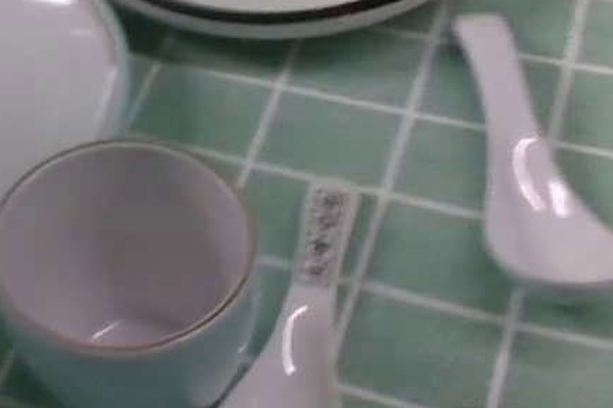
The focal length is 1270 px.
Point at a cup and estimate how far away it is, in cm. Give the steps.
Location: (124, 232)
Opposite edges: (62, 400), (186, 152)
Apparent size = sqrt((186 - 62)^2 + (400 - 152)^2) = 277 px
Physical size: about 7.7 cm
Depth = focal length * physical size / apparent size = 1270 * 7.7 / 277 = 35.3 cm
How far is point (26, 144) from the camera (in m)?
0.450
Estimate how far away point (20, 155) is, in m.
0.448
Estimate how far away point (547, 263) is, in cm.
39.6
